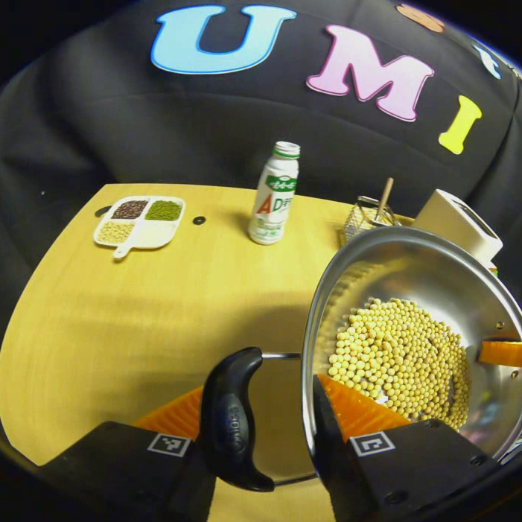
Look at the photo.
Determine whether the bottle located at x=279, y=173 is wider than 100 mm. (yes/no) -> No.
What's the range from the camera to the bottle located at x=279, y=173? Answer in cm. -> 32.0 cm.
